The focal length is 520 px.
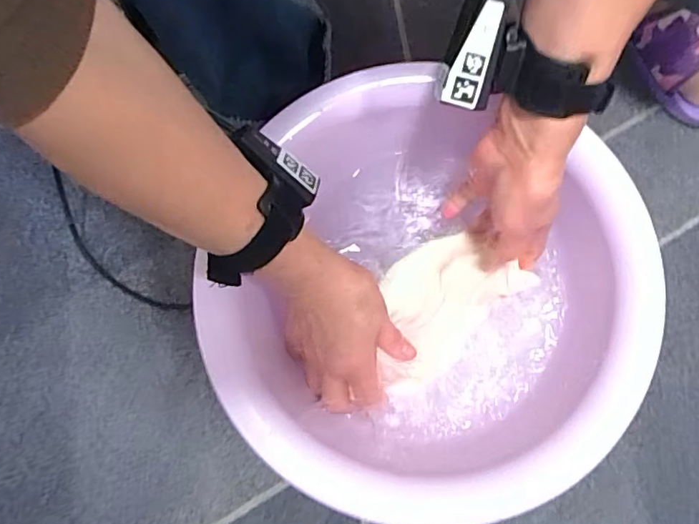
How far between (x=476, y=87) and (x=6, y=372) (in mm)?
498

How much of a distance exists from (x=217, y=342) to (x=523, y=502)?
0.804 feet

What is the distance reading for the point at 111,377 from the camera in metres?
0.509

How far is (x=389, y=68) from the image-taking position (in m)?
0.410

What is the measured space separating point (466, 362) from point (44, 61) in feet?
1.229

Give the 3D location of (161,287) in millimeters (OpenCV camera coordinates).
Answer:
(-182, 25, 522)

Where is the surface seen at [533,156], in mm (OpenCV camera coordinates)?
(122, -70, 331)

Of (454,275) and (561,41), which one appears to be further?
(454,275)

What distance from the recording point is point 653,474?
0.466 m

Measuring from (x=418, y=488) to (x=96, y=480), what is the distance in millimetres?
309

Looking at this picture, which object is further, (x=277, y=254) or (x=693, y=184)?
(x=693, y=184)

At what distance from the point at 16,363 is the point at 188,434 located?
180mm

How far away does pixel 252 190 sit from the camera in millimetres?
317

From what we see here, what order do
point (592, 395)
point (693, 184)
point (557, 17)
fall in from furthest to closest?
point (693, 184) → point (592, 395) → point (557, 17)

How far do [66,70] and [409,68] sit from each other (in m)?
0.259

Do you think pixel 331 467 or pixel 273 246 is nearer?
pixel 273 246

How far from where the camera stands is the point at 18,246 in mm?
536

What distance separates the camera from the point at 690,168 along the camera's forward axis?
20.42 inches

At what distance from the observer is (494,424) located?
1.437 ft

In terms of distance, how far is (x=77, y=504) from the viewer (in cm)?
48.9

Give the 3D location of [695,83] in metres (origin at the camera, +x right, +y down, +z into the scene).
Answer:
(0.361, -0.187, 0.510)

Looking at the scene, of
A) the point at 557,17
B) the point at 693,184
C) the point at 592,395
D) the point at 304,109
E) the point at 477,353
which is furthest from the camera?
the point at 693,184

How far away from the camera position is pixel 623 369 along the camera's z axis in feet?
1.194
